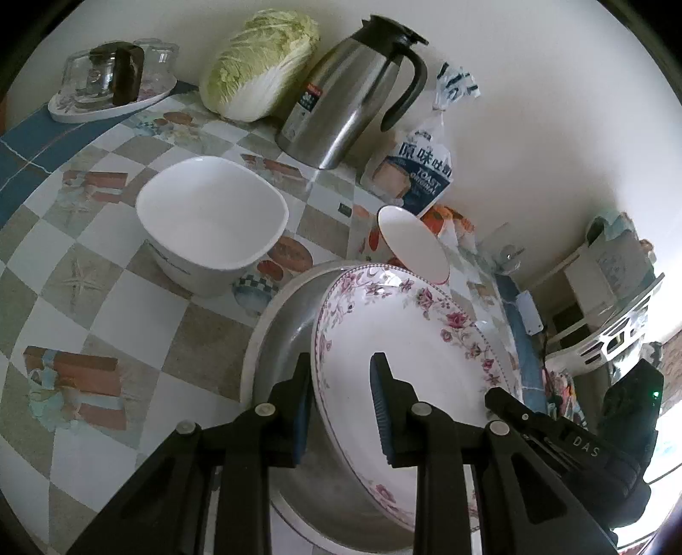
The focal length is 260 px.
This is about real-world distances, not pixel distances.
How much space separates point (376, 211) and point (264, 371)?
0.34 meters

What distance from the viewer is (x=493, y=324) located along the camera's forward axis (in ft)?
1.47

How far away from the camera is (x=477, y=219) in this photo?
0.57 m

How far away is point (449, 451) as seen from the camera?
59 mm

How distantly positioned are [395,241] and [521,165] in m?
0.44

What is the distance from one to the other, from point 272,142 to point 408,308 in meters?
0.35

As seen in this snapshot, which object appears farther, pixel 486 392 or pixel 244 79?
pixel 244 79

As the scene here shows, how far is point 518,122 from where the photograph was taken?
0.36 meters

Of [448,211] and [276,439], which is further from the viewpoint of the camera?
[448,211]

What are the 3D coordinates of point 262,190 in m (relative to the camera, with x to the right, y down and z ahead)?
(-0.066, -0.088, 0.205)

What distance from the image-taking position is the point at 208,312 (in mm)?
189

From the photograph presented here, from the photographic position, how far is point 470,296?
0.45 meters

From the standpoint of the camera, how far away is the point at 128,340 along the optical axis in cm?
14.0

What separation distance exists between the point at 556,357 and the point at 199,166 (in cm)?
81.4

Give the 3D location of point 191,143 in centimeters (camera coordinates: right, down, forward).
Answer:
(-19.8, -20.0, 26.7)

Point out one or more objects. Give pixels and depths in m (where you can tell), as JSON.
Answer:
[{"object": "glossy checkered cloth", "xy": [106, 299]}, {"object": "crinkled plastic toast bag", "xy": [422, 170], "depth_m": 0.378}, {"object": "leafy napa cabbage", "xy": [260, 64]}, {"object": "black handle", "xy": [420, 77], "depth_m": 0.243}]

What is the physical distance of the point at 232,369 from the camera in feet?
0.58
